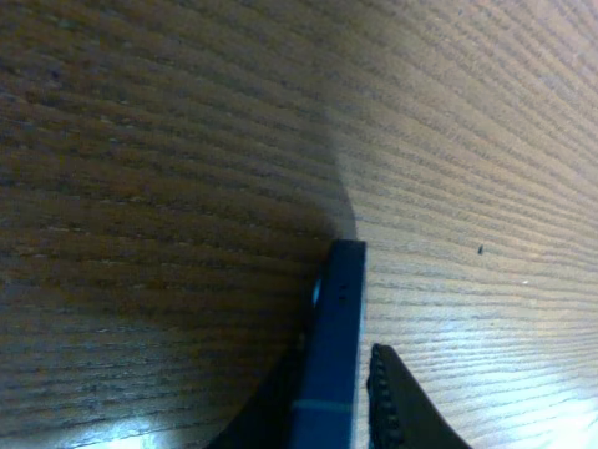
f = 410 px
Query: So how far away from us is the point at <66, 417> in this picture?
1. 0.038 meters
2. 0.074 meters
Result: 2. 0.074 meters
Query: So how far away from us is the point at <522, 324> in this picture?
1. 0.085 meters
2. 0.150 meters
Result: 2. 0.150 meters
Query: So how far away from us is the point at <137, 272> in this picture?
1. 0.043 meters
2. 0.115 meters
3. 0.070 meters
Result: 3. 0.070 meters
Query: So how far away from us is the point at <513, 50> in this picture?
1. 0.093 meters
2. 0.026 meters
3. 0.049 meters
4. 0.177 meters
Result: 1. 0.093 meters
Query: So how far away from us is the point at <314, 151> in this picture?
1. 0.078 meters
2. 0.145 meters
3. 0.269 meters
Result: 1. 0.078 meters
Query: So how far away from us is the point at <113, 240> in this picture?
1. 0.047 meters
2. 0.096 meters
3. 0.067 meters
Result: 3. 0.067 meters
